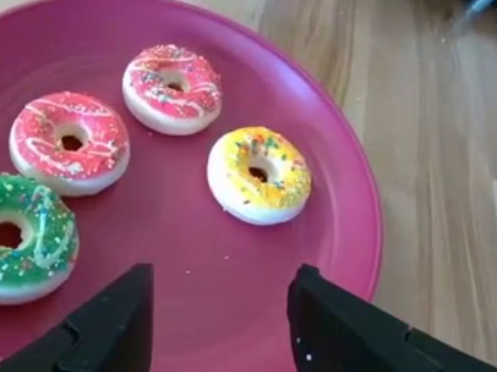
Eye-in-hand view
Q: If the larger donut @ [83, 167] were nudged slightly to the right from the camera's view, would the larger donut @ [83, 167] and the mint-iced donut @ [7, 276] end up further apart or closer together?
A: further apart
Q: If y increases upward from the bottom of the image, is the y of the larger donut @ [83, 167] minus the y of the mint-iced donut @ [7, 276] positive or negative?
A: positive
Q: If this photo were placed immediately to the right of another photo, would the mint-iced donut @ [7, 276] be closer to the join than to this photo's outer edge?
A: yes
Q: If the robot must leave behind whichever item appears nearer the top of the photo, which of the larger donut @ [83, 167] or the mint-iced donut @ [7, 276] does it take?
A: the mint-iced donut
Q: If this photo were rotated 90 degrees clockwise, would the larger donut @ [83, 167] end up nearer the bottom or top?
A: top
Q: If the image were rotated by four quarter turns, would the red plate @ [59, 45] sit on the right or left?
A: left
